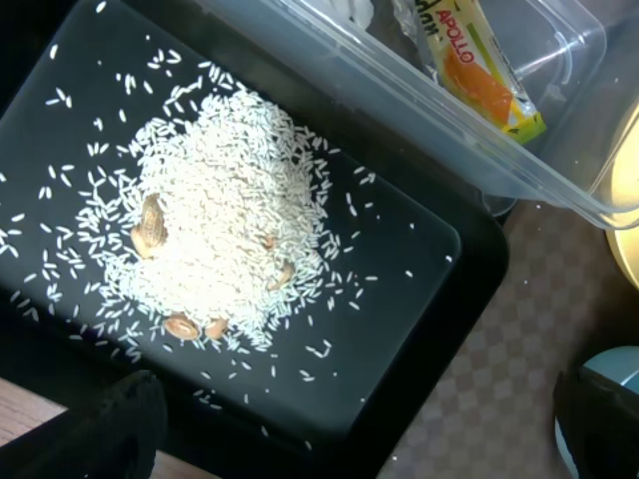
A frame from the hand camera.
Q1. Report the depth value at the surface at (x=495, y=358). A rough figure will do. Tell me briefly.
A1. Close to 27 cm.

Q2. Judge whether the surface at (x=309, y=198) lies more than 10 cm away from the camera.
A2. yes

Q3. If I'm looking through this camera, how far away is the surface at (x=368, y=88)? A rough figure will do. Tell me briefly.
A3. Depth: 18 cm.

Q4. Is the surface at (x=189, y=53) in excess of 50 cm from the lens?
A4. no

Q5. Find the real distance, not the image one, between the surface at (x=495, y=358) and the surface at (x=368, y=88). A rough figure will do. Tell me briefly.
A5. That's roughly 19 cm.

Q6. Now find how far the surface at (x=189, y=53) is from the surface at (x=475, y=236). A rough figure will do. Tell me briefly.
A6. ~19 cm

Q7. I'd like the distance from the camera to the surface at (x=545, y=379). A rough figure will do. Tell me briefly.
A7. Approximately 28 cm.

